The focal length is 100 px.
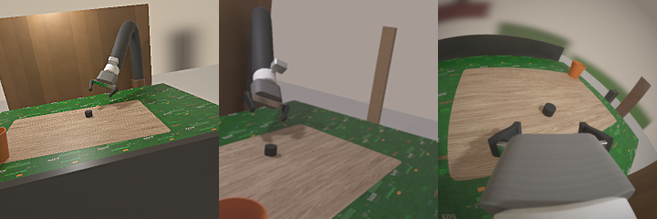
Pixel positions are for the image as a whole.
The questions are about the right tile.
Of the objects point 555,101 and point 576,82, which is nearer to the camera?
point 555,101

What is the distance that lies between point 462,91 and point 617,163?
0.514 m

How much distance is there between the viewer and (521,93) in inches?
11.77

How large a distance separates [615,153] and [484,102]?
1.374ft

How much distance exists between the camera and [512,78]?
342 millimetres

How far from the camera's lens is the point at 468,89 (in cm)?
23.0

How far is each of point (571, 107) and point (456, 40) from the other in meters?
0.668

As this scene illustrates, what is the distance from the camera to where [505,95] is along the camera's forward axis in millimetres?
270

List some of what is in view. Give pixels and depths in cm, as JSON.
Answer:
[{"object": "cup", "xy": [576, 69], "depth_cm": 50.3}, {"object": "cap", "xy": [549, 110], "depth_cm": 25.7}]

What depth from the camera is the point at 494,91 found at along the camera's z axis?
0.866 ft

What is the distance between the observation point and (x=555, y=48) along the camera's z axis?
0.682 meters

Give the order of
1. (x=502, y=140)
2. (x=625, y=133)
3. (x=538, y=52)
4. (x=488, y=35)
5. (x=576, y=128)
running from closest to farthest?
(x=502, y=140), (x=576, y=128), (x=625, y=133), (x=488, y=35), (x=538, y=52)

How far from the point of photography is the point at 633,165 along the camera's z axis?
138.1 centimetres

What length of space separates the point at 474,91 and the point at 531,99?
0.580ft

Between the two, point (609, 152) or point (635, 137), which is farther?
point (635, 137)

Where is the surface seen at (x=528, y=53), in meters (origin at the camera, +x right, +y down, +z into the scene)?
(-0.131, -0.383, 0.617)

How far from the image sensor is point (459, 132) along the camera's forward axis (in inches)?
5.87

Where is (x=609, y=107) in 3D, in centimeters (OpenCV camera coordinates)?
(32.9, -1.1, 47.2)
